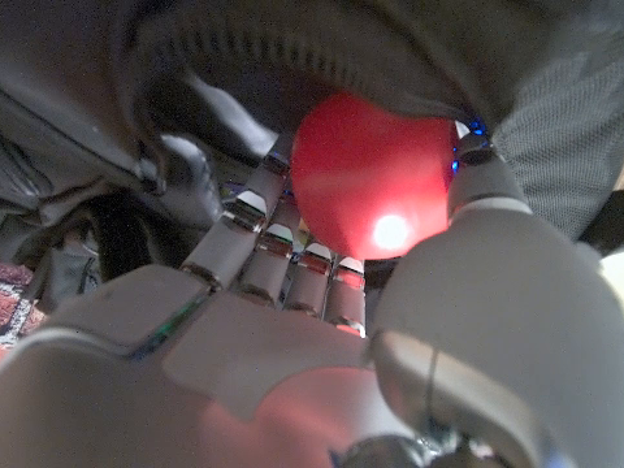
How far is the spot at pixel x=14, y=176 from where the picture was taken (cm)? 13.2
How far is the spot at pixel x=589, y=129 from where the picture was taken (cm)? 10.3
How far is the spot at pixel x=599, y=254 from where the picture was taken (cm)? 14.2
